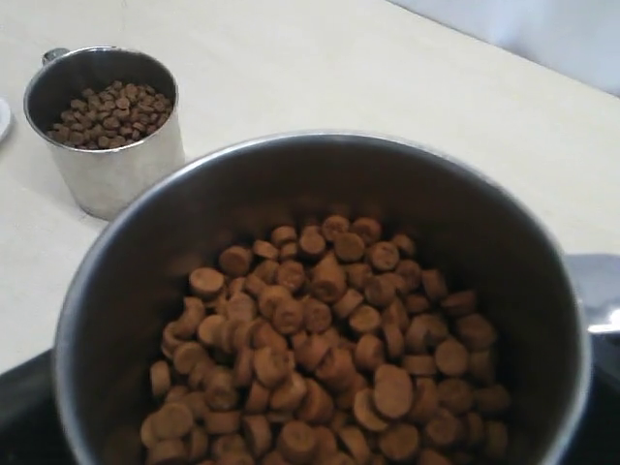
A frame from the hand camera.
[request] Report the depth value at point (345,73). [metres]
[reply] 0.445 m
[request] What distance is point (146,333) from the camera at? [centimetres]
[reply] 10.4 cm
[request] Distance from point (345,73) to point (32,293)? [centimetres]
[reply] 31.0 cm
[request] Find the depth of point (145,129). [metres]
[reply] 0.301 m
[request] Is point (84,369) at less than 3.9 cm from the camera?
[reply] no
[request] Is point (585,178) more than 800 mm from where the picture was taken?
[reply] no
